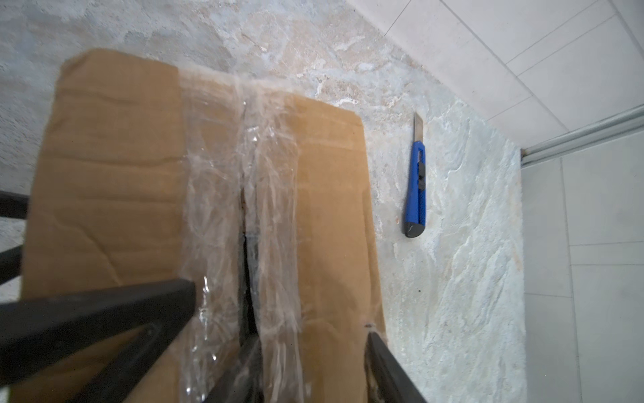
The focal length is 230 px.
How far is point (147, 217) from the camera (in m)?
0.09
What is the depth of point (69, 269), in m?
0.07
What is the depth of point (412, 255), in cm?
34.2
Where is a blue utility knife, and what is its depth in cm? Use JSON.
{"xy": [414, 212], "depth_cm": 33.8}
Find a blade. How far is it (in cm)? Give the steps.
Pixel: (417, 118)
Edges: (418, 115), (418, 141)
Span in the image = 141 - 115 = 26 px
True span: about 4.6 cm
Depth = focal length * true span / span in the image = 230 * 4.6 / 26 = 40.7 cm
